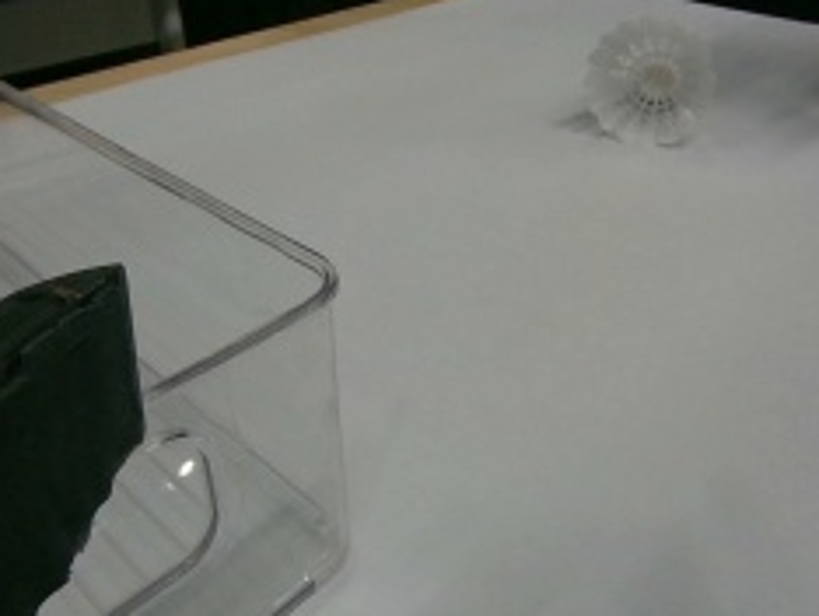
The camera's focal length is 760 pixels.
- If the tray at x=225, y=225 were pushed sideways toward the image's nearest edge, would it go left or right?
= left
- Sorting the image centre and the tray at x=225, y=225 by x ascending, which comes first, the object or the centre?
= the object
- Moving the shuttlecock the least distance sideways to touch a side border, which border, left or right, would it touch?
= right
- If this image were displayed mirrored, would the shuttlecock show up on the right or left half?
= left
